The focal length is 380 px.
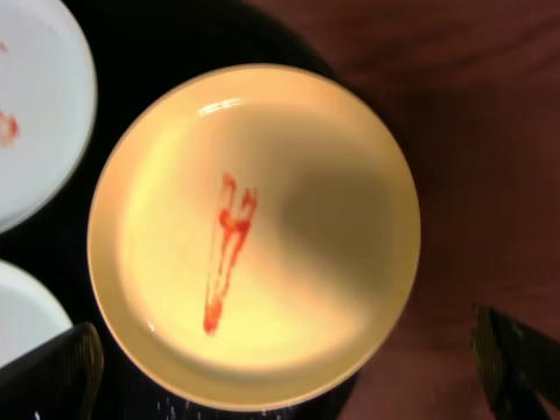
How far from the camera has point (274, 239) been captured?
22.1 cm

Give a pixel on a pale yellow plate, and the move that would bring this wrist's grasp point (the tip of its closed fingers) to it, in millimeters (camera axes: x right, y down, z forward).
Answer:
(256,233), offset (-13, -20, 127)

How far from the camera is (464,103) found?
0.810 feet

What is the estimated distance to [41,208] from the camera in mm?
235

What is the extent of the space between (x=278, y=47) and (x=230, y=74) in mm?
46

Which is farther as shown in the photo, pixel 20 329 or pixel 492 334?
pixel 20 329

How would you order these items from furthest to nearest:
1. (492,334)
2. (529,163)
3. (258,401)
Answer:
(529,163), (258,401), (492,334)

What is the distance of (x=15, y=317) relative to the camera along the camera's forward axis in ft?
0.72

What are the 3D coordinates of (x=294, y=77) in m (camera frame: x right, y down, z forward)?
(0.008, -0.075, 0.215)

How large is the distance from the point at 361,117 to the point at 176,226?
123mm

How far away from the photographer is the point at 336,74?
0.836 feet

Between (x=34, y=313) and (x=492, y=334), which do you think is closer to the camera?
(x=492, y=334)

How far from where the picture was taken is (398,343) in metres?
0.22

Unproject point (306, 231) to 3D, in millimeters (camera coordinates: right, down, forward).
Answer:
(15, 12, 220)

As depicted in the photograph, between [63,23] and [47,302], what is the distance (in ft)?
0.57

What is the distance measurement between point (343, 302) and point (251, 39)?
17.7 centimetres

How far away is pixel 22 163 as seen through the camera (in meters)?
0.24

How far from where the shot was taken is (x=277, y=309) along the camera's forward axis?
0.705 ft
